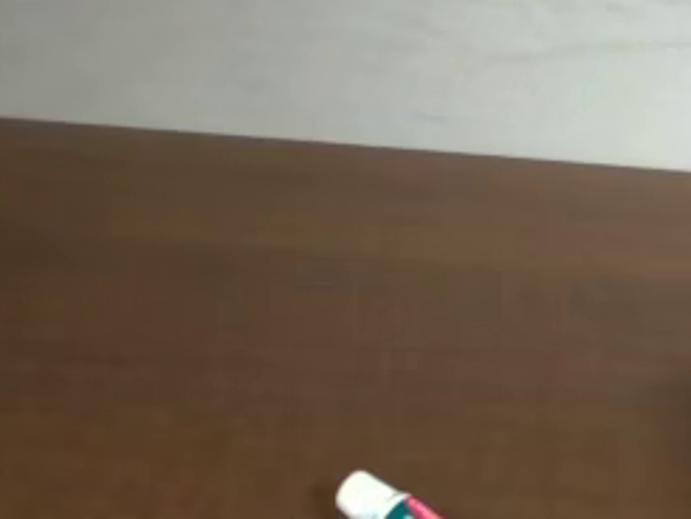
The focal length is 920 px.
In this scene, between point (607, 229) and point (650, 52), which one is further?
point (650, 52)

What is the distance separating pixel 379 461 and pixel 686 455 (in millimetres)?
126

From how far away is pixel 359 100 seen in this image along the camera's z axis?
618 millimetres

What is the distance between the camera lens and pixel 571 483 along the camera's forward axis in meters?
0.350

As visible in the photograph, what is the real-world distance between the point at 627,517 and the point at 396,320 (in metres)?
0.155

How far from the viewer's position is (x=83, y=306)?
458 mm

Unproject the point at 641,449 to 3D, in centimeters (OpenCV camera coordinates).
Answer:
(12.2, 7.8, 36.6)

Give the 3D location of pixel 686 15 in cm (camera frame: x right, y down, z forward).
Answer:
(21.3, -15.2, 55.3)

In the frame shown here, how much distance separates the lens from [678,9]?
55.2 cm

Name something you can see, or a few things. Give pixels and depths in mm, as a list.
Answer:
- worktop (88,373): 413 mm

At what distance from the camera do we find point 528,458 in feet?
1.193

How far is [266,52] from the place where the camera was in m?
0.612

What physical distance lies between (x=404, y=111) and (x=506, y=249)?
0.149 m

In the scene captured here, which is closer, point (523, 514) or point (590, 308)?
point (523, 514)

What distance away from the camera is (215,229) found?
0.529 metres

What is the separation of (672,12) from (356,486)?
38.4 cm

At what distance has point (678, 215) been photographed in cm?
54.9

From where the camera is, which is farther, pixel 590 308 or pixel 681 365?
pixel 590 308
